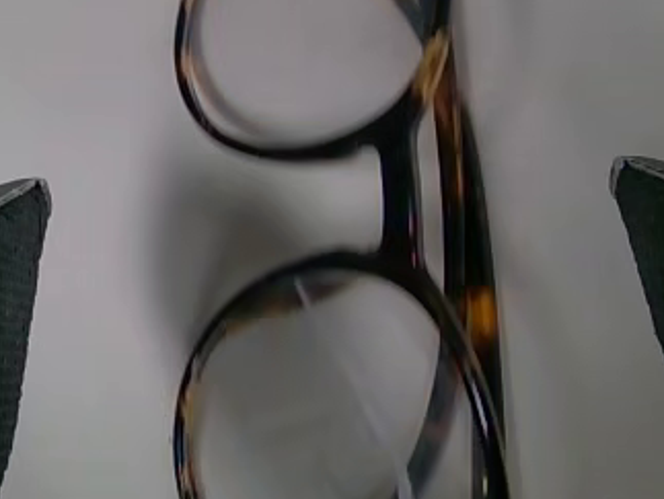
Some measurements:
Measured from the camera, the surface at <490, 454> is 116 mm away.
Measured point to point, the surface at <192, 66> and the surface at <329, 212> are 33 mm apart.
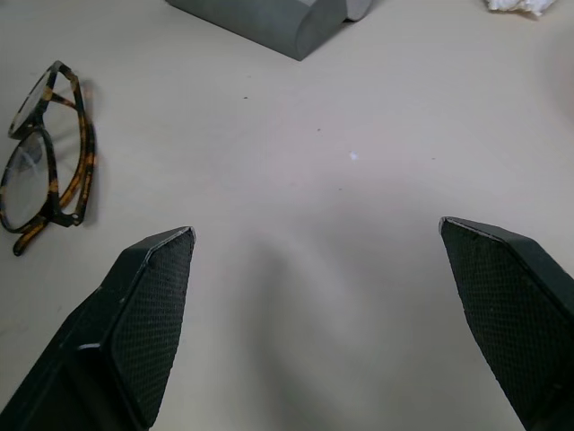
Measured from the camera, the surface at <134, 270> is 68 mm away.
Measured point to point, the surface at <238, 393> and the surface at <211, 14> are 261 mm apart.
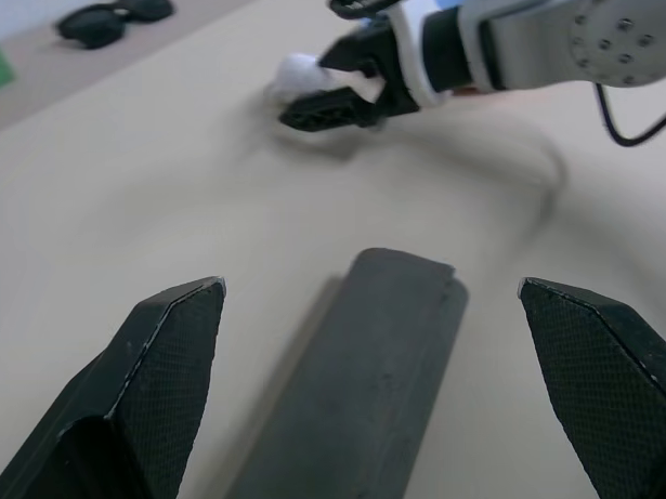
Measured from the camera, the surface at <468, 184> is 289 mm away.
Measured point to point, the surface at <282, 155> and the surface at <301, 331> are 151 mm apart.
